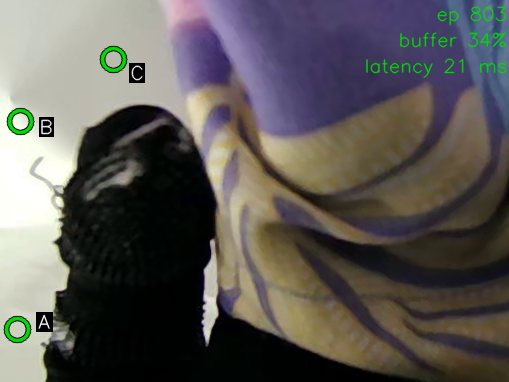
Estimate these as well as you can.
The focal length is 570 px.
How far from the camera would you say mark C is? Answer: around 670mm
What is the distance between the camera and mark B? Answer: around 612mm
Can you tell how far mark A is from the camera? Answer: around 736mm
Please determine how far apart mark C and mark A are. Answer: around 333mm
